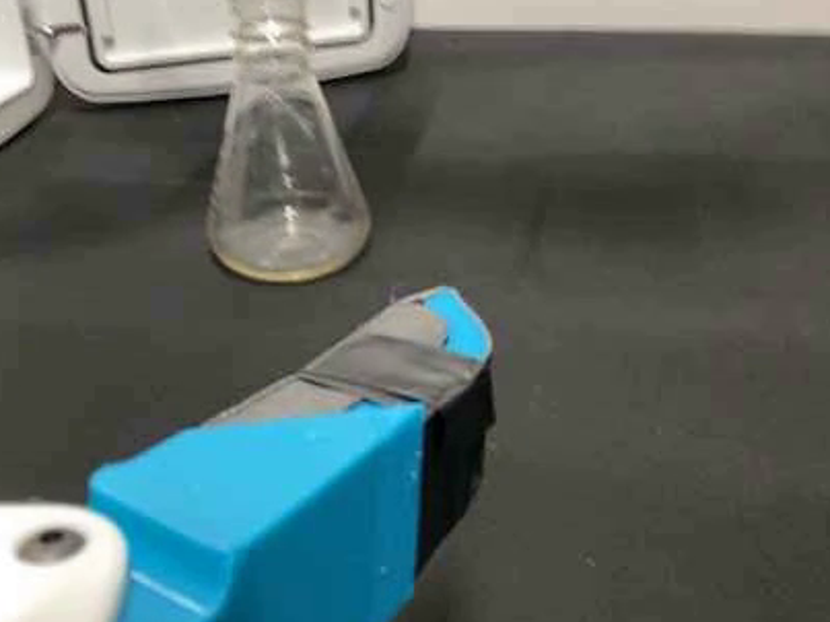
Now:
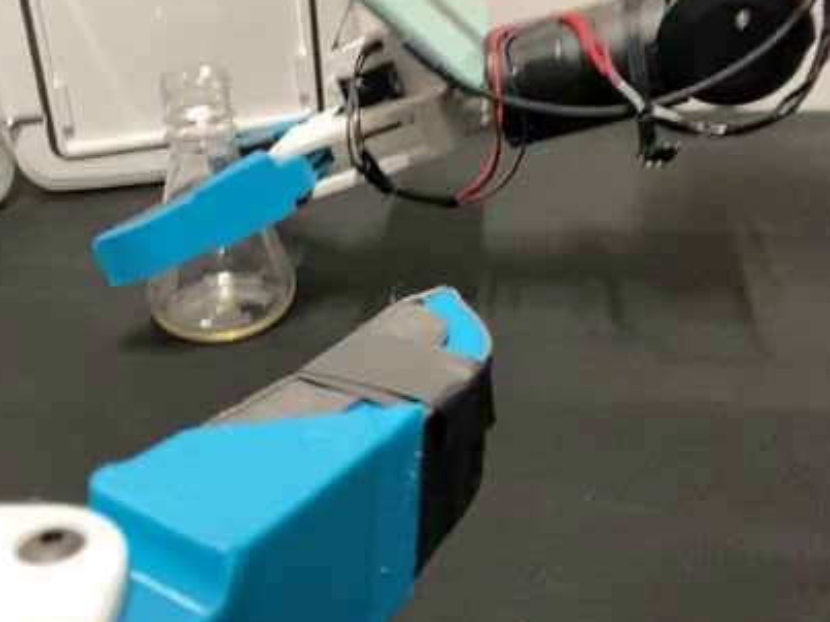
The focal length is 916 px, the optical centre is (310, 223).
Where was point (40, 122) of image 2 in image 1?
[79, 31]
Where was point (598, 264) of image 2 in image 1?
[668, 191]
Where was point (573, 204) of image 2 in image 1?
[640, 128]
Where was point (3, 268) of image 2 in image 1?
[41, 181]
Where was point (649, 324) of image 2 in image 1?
[725, 254]
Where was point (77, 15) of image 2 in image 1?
out of view
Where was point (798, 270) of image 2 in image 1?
out of view
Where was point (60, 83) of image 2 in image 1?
out of view
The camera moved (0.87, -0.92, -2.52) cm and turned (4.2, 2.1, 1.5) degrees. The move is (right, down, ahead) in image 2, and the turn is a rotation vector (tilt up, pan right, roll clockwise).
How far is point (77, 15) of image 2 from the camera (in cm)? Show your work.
Same point in image 1: out of view, so can't triangulate
Depth ≈ 67.5 cm
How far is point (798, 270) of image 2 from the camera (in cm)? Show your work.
Same point in image 1: out of view, so can't triangulate
Depth ≈ 50.1 cm
